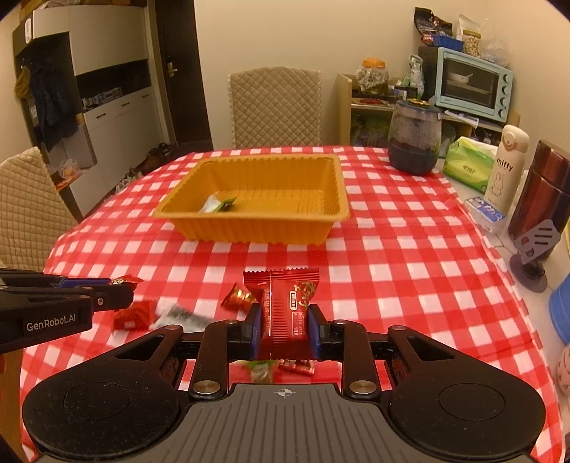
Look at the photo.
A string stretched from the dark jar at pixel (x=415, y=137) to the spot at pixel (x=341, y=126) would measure 74.8 centimeters.
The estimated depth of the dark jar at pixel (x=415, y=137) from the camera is 48.6 centimeters.
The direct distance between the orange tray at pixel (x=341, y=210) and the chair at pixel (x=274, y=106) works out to 100.3 centimeters.
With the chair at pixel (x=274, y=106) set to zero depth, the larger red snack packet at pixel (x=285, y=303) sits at -98.2 centimeters.
